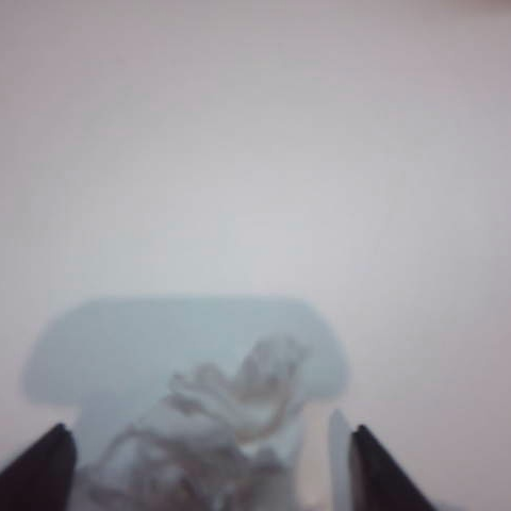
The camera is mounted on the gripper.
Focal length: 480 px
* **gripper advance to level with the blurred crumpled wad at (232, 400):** 0.9 in
